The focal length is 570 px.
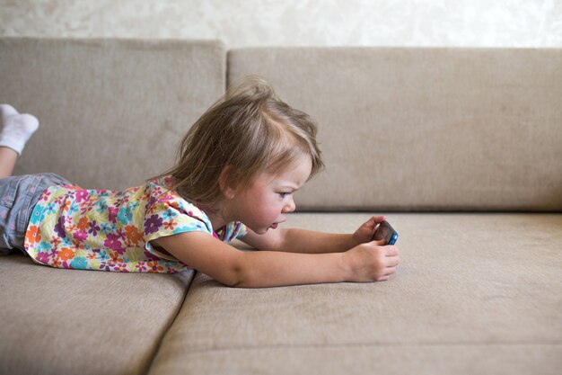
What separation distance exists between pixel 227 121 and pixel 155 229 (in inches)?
10.5

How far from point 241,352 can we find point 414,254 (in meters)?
0.60

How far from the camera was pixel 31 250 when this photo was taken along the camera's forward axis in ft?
4.09

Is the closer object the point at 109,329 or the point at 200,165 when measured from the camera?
the point at 109,329

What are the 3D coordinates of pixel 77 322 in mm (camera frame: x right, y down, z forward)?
(-314, 208, 880)

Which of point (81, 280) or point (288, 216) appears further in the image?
point (288, 216)

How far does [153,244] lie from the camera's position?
1169 millimetres

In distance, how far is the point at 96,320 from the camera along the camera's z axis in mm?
891

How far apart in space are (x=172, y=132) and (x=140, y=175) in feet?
0.52

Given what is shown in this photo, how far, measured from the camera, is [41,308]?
927mm

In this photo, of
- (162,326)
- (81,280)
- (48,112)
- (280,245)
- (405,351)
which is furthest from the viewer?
(48,112)

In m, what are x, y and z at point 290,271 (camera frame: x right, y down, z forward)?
(0.02, 0.15, 1.04)

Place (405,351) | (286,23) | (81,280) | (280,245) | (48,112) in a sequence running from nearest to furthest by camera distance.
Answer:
1. (405,351)
2. (81,280)
3. (280,245)
4. (48,112)
5. (286,23)

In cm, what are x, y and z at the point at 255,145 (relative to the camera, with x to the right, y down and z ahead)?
(-5, -9, 115)

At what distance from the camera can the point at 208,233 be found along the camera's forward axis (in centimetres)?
112

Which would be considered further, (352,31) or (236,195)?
(352,31)

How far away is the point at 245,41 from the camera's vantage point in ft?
6.83

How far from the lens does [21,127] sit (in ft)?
5.10

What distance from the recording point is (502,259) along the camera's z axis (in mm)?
1219

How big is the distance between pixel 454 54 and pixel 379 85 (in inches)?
10.1

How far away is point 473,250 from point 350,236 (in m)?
0.28

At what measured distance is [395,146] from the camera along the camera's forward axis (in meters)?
1.73

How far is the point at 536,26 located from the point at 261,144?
1.46 meters
